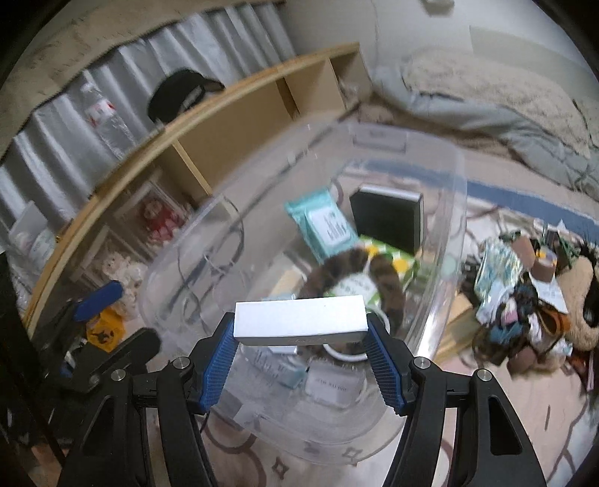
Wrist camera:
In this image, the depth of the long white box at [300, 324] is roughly 10.2 centimeters.
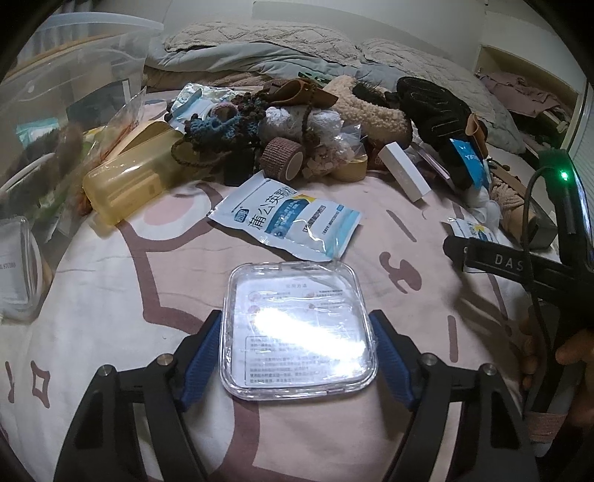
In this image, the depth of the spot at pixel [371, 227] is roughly 17.2 centimeters.
